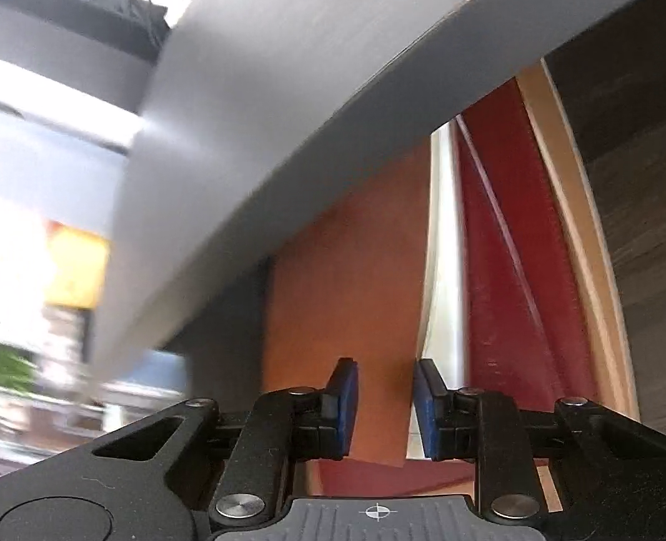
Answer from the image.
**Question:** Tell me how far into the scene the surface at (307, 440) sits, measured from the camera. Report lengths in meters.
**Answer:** about 0.091 meters

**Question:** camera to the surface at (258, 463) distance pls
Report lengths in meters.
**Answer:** about 0.073 meters

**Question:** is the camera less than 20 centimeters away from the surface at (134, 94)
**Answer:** no

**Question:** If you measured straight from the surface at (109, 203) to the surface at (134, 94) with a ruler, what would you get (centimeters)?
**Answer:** about 11.6 centimeters

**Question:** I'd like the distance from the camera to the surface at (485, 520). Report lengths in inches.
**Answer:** about 2.2 inches

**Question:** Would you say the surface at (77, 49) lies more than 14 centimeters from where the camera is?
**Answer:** yes

